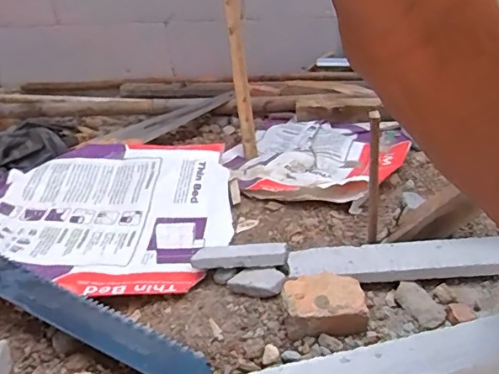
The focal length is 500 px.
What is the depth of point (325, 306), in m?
0.647
